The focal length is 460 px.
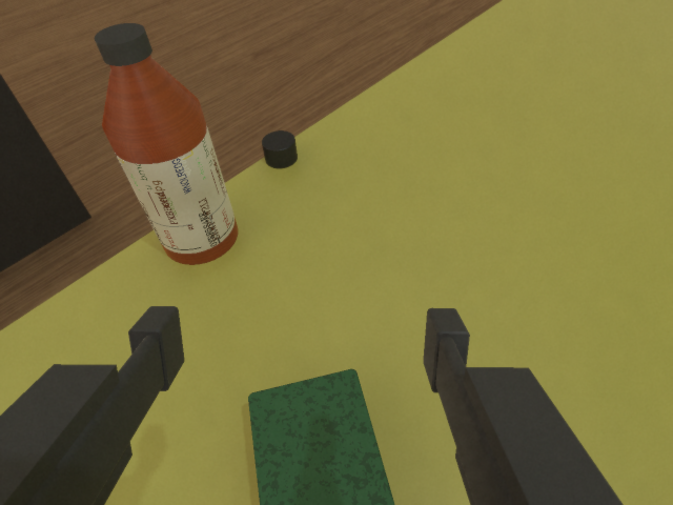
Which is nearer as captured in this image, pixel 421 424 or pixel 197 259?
pixel 421 424

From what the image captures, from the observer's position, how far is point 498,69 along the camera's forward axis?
0.581 m

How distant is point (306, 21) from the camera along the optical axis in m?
2.430

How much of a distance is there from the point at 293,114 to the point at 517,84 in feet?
4.590

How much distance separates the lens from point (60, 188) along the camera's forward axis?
54.29 inches

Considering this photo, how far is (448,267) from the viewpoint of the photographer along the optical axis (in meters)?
0.376

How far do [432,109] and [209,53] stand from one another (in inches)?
80.16

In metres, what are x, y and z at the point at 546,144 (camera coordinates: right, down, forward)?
(0.219, -0.112, 0.476)

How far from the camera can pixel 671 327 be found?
33.0 cm

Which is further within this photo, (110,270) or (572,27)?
(572,27)

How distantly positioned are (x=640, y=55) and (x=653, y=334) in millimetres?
438

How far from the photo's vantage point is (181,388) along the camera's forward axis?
1.045 feet

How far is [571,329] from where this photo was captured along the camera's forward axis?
1.093 ft

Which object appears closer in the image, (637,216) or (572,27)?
(637,216)

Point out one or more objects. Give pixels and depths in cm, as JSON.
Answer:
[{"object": "sponge", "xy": [317, 444], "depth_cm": 25.8}, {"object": "bottle", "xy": [165, 149], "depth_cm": 30.6}, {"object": "cylinder", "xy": [280, 149], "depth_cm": 45.5}]

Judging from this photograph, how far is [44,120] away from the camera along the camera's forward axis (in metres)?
1.916

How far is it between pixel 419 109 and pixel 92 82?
2.092 metres

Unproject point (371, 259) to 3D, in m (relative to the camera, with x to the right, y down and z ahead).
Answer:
(0.030, 0.006, 0.387)
